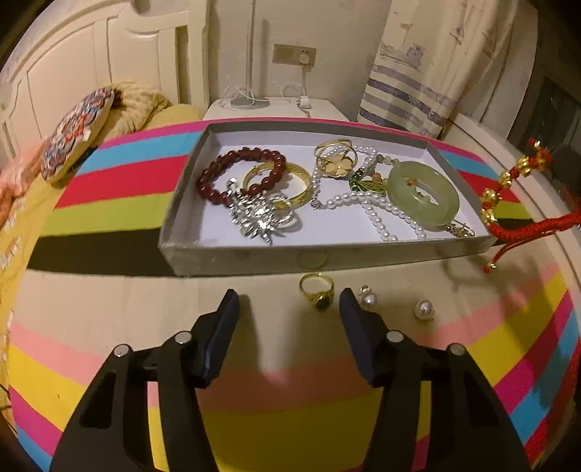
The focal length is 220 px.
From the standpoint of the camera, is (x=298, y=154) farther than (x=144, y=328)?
Yes

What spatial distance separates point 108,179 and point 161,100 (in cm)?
73.1

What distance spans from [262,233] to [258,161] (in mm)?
94

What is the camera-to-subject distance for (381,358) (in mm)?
69

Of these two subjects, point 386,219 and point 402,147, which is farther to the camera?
point 402,147

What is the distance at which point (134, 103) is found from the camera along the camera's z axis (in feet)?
1.796

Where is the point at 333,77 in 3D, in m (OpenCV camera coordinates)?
(0.191, -0.707, 0.779)

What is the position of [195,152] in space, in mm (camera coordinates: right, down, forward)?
(-83, -76, 174)

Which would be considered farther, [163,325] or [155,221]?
[155,221]

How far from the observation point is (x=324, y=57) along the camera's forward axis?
27.75 inches

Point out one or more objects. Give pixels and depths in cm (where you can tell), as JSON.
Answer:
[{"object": "jade bangle", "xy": [422, 196]}, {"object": "gold ring", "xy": [317, 291]}, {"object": "grey tray", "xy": [254, 260], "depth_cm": 12.5}, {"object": "pearl necklace", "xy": [362, 200]}, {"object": "red cord bracelet", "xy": [508, 203]}, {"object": "dark red bead bracelet", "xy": [240, 171]}]

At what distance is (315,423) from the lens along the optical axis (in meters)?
0.086

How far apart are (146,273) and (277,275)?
9.1cm

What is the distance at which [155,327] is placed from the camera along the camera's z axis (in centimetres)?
11.0

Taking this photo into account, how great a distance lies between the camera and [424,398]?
0.093 meters

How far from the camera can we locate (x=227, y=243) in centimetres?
15.1

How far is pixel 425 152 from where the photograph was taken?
258mm

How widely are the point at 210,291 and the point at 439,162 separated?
300mm
